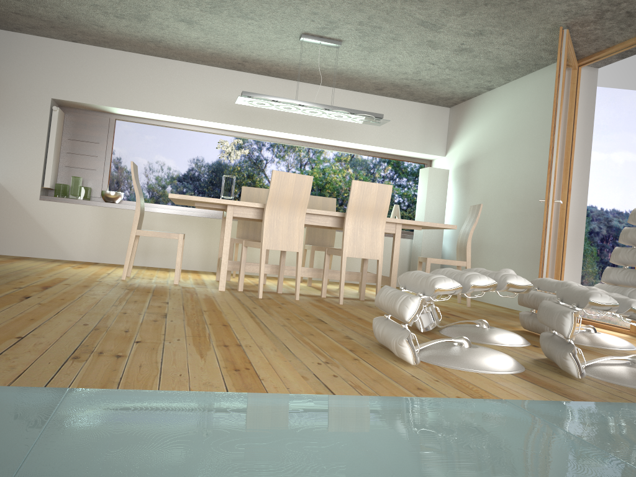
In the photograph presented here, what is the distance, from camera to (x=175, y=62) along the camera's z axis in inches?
256

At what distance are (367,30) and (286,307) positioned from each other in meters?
2.69

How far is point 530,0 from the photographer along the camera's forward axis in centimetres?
413

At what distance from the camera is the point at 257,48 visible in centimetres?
581

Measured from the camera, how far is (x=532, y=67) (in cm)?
555

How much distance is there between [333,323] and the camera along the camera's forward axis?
336cm

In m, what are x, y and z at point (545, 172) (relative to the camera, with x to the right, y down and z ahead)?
(2.20, -0.48, 5.34)

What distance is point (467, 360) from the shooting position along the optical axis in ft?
7.96

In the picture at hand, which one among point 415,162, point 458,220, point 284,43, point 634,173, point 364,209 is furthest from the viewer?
point 634,173

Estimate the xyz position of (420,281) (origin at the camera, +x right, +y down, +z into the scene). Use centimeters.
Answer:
(47, 28, 254)

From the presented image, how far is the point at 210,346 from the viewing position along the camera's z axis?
2358 mm

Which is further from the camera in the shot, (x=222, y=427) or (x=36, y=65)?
(x=36, y=65)

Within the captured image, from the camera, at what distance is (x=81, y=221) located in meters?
6.22

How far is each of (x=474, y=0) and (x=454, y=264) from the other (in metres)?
2.41

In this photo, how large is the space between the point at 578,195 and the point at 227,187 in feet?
11.0

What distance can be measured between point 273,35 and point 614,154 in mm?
16089

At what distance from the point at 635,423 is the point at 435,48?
165 inches

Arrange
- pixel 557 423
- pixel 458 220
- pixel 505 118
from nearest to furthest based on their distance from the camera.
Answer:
pixel 557 423 < pixel 505 118 < pixel 458 220

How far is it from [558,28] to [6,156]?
5669mm

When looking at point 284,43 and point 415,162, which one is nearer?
point 284,43

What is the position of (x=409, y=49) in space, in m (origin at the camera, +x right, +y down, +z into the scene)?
(0.90, -1.69, 5.39)

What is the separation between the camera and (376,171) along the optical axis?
7585 mm

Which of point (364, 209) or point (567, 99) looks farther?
point (567, 99)
